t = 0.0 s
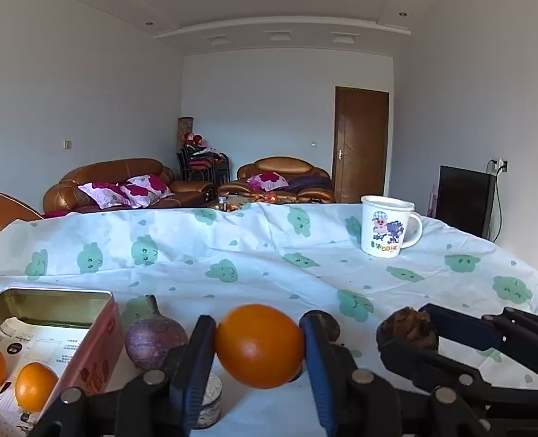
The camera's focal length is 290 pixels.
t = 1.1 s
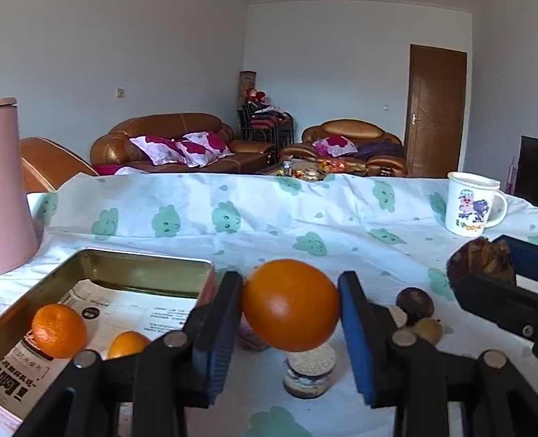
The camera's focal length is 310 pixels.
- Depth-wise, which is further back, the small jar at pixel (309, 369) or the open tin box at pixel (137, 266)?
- the open tin box
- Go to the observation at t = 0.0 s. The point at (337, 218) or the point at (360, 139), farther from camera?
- the point at (360, 139)
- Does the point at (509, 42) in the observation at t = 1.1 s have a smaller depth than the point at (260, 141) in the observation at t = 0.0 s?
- yes
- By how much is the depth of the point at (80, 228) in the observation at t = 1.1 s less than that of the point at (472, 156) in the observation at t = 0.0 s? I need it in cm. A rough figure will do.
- 148 centimeters
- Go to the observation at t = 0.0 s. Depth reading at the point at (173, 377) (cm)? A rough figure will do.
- 7 centimeters
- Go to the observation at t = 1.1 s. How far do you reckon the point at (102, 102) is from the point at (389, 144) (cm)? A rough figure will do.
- 329 centimeters
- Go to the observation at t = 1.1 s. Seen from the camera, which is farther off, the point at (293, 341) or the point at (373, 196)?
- the point at (373, 196)
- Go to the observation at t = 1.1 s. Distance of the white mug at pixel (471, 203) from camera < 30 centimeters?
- no
